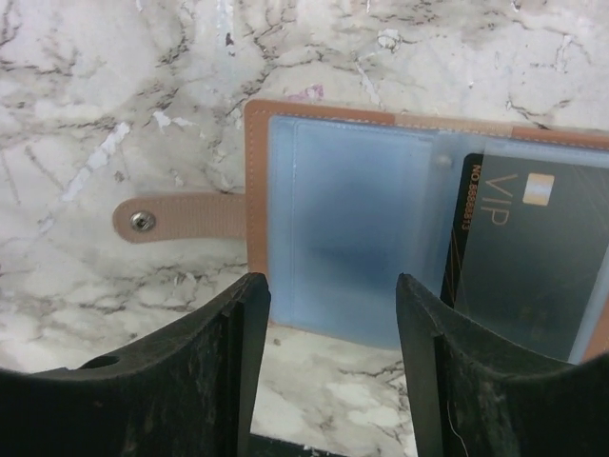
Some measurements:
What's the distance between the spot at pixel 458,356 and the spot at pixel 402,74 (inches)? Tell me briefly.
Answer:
Estimated: 4.3in.
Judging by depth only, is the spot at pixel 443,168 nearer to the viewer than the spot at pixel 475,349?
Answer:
No.
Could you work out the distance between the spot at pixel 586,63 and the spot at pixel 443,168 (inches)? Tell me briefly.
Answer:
That's roughly 2.3in.
